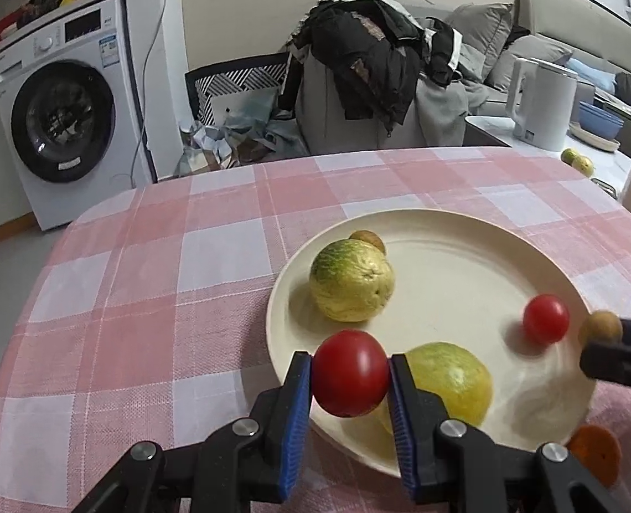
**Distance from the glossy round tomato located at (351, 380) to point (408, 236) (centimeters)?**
It's about 16.6 centimeters.

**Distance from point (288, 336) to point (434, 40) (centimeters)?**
It's about 126.3 centimeters.

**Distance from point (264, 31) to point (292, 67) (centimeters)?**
It's about 41.4 centimeters.

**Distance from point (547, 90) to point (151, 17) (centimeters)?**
It's about 121.7 centimeters.

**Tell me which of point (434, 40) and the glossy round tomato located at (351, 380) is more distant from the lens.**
Point (434, 40), by depth.

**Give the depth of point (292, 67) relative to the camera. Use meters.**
Depth: 1.235 meters.

